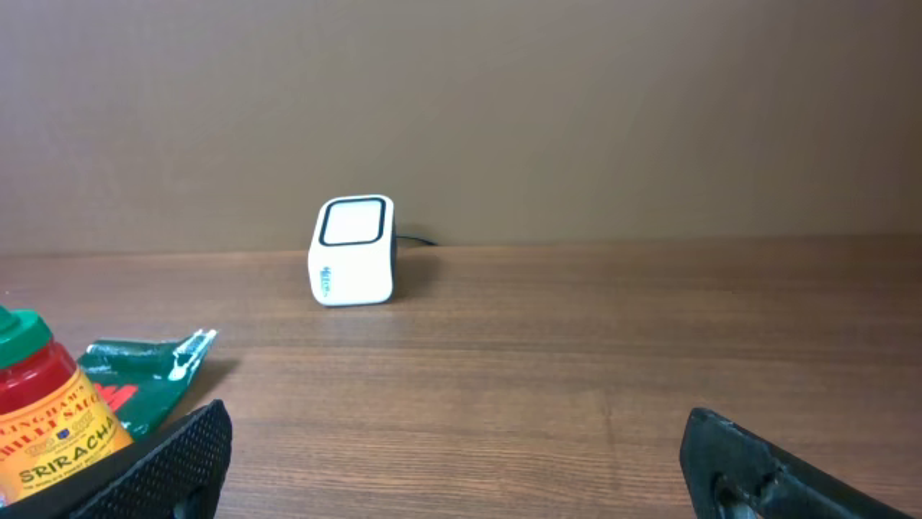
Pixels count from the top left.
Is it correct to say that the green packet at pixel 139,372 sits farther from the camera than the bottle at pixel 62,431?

Yes

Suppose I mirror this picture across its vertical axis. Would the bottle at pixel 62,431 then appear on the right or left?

Right

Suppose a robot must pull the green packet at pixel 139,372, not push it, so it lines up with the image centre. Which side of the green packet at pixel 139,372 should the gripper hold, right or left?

Right

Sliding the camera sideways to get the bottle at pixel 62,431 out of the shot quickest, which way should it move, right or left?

Right

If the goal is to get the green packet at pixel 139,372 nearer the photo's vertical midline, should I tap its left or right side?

Left

